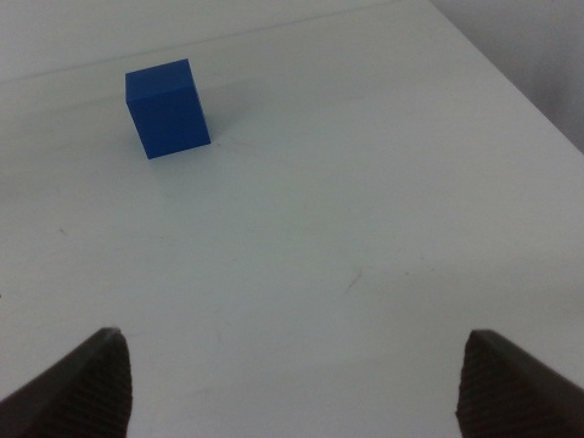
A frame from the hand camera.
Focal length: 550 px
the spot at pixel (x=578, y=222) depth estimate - 310 millimetres.
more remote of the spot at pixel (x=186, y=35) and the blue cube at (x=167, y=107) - The spot at pixel (x=186, y=35).
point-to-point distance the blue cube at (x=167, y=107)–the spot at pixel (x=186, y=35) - 222 millimetres.
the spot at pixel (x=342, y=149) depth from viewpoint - 402 millimetres.
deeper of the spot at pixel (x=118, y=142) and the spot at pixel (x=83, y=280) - The spot at pixel (x=118, y=142).
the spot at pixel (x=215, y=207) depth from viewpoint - 369 millimetres.
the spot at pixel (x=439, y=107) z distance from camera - 427 millimetres.
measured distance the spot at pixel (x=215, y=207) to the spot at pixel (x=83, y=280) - 97 millimetres.
